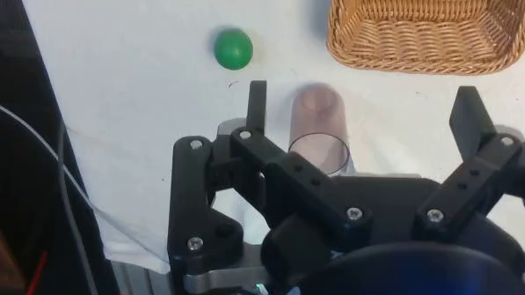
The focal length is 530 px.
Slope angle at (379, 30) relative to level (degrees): 69 deg
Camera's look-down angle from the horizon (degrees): 45 deg
